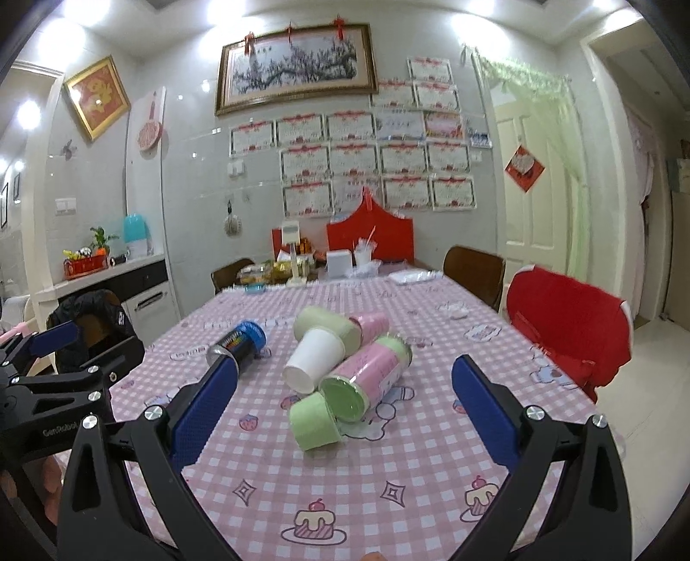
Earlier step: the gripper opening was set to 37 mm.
Tell me the distance between the camera and the pink bottle located at column 366, row 374. I need it in meters.
=> About 0.292 metres.
What's the range from the camera to the pink checked tablecloth located at column 388, row 475, in meters?
=> About 0.208 metres.
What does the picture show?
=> A gripper with two open fingers reaches over a checked tablecloth where cups and cans lie, in a room with certificates on the wall.
What's the camera's distance to the white paper cup located at column 312, row 359, in meters?
=> About 0.354 metres.
Q: distance between the pink bottle located at column 366, row 374 and the white paper cup located at column 312, row 359, in meters?
=> About 0.093 metres.
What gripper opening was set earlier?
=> 37 mm
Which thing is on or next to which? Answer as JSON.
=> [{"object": "tablecloth", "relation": "on", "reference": "table"}, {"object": "dark can", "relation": "on", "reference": "tablecloth"}, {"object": "white cup", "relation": "next to", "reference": "pink and green can"}, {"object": "certificates", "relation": "on", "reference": "wall"}]
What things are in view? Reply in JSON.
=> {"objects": ["gripper", "table", "checked tablecloth", "dark can", "white cup", "green cups", "pink and green can", "chairs", "certificates", "framed picture", "door"]}
